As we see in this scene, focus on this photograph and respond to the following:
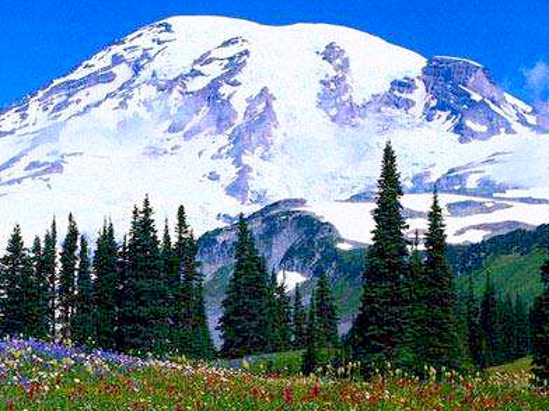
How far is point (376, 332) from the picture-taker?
65.1 meters

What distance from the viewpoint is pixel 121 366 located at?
58.3 feet

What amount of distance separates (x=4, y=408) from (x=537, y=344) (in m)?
53.9

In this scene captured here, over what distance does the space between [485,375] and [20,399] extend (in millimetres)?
8917

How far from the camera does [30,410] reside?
12240mm

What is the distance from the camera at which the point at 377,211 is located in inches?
2572

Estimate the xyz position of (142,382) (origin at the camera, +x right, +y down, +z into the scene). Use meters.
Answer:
(-2.28, 3.07, 15.16)

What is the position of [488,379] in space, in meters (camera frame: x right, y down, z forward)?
(4.03, 3.29, 16.26)

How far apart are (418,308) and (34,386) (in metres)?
53.8

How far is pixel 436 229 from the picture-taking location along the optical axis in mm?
67796

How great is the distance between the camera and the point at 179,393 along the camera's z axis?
13.9 meters

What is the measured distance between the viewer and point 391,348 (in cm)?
6399

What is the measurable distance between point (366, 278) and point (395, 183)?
25.5 feet

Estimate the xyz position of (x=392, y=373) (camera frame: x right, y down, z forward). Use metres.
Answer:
(2.39, 3.40, 17.44)

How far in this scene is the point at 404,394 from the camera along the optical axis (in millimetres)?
14261

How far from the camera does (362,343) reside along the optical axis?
218ft

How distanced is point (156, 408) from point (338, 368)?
7.06 m
